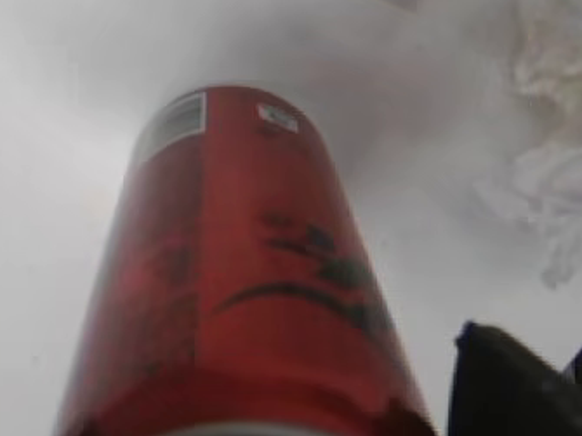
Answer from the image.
The arm's lateral step to align the jaws with the cola can at [238, 313] is 0.3 cm right.
Relative to the camera, the cola can at [238, 313] sits at a depth of 11.1 cm.
For the arm to point straight at the cola can at [238, 313], its up/down shift in the gripper's own frame is 1.6 cm up.
